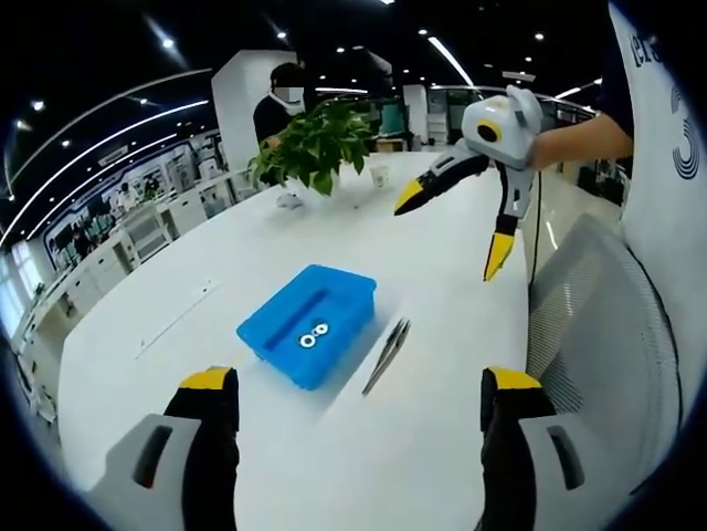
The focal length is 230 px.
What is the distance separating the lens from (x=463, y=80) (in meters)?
4.000

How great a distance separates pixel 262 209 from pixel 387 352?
2.594ft

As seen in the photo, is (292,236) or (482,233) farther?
(292,236)

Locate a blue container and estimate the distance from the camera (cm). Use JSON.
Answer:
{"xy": [307, 323], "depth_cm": 33.2}

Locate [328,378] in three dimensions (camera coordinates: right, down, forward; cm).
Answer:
(-3.4, 13.6, 25.6)

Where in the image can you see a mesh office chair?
(597, 321)

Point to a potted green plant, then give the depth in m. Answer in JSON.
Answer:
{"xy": [315, 145], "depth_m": 0.539}

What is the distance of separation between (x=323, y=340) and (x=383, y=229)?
0.335 metres

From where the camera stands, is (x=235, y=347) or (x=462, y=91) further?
(x=462, y=91)

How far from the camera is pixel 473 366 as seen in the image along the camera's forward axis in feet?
0.769

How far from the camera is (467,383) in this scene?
219mm

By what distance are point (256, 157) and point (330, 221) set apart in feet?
1.071

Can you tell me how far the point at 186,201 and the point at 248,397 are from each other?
2.676m

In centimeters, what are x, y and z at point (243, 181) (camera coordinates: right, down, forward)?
(-154.5, -114.4, 275.2)

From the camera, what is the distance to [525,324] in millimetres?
262

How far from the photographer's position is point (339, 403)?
226 millimetres

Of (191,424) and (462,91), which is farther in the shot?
(462,91)

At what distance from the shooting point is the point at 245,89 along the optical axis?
7.609 ft

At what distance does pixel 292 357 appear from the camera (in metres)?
0.284

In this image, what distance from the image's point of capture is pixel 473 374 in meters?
0.226
